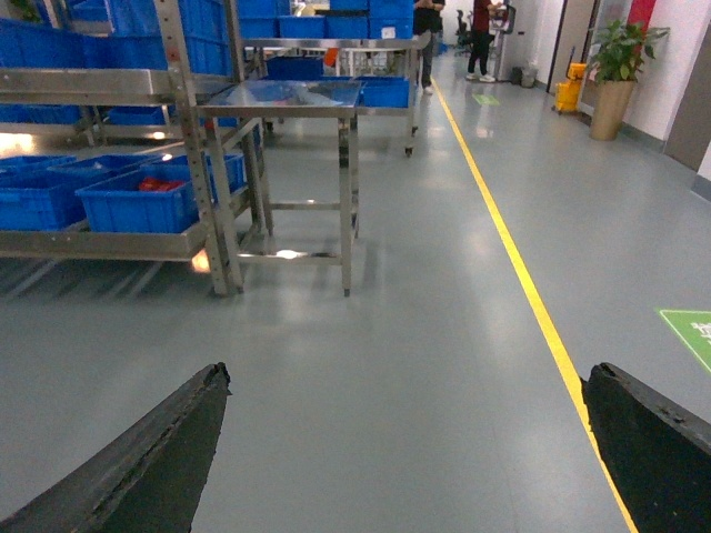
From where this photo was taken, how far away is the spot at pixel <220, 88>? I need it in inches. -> It's 71.0in away.
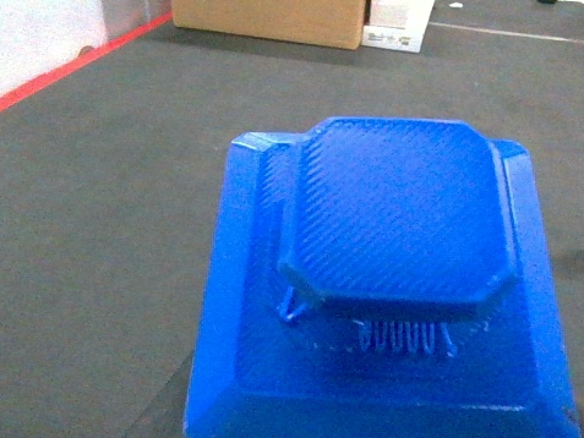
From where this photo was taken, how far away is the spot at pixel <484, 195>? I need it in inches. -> It's 2.6in away.
